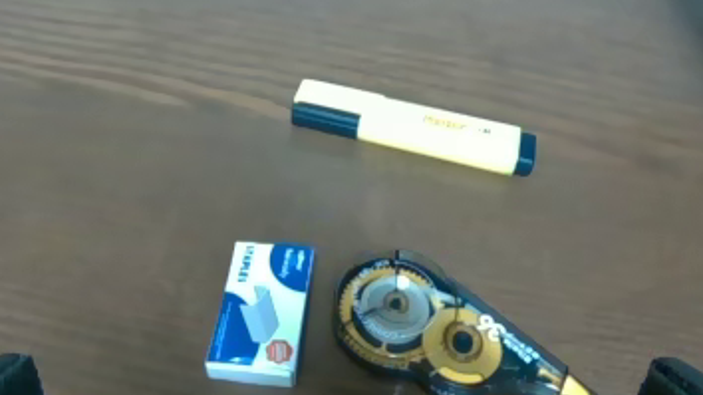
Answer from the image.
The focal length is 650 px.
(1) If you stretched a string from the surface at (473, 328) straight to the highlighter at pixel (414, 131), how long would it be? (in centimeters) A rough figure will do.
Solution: 10 centimeters.
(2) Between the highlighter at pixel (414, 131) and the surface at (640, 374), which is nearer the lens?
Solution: The surface at (640, 374).
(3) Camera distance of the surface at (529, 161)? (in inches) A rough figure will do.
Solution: 12 inches.
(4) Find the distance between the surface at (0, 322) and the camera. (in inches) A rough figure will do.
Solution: 9 inches.
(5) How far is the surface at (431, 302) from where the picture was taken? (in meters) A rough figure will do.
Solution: 0.24 meters.
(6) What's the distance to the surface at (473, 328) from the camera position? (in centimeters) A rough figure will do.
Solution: 24 centimeters.
